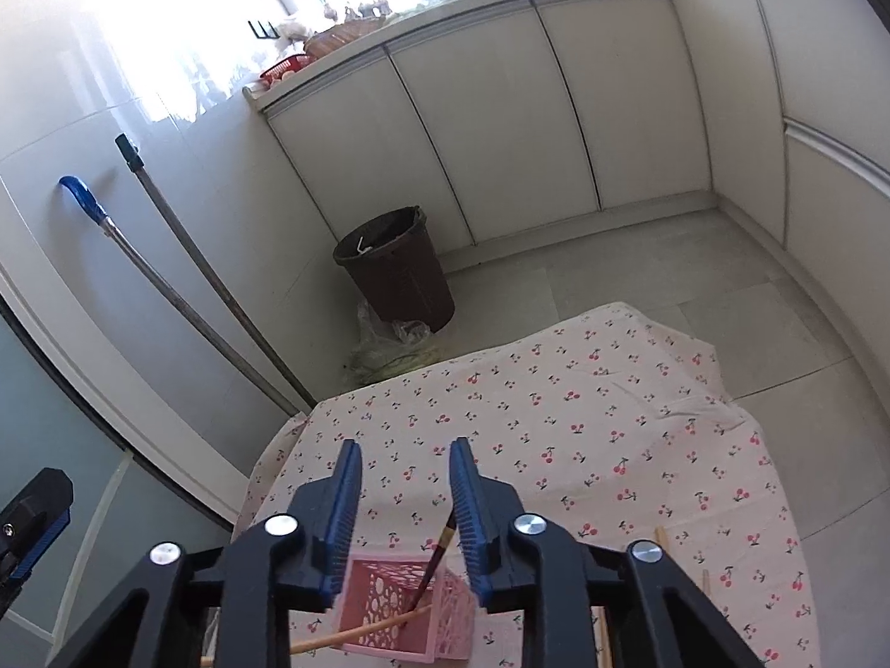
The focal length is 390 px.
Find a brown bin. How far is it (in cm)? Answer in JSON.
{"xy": [390, 259], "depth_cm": 90.0}
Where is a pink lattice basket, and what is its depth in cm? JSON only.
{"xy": [379, 584], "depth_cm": 27.8}
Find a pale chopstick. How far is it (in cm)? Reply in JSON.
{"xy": [344, 636], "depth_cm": 21.6}
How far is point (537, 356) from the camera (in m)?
0.465
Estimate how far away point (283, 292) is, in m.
0.909
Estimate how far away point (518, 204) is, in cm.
103.6
